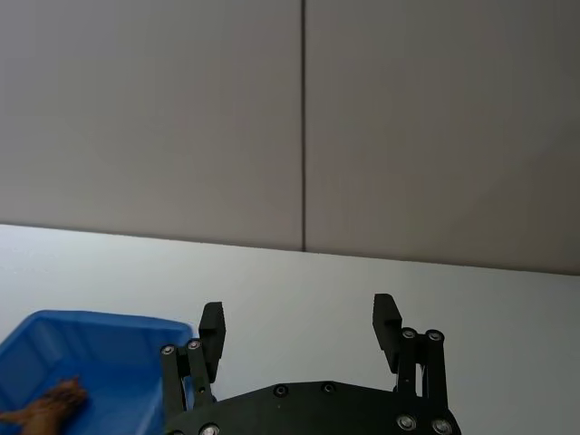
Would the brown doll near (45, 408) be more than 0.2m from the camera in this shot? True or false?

true

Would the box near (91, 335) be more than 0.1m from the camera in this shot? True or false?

true

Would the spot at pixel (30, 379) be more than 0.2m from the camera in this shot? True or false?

true

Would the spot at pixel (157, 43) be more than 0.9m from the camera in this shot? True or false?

false

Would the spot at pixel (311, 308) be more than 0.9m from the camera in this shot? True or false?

false

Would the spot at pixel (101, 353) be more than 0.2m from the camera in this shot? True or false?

true

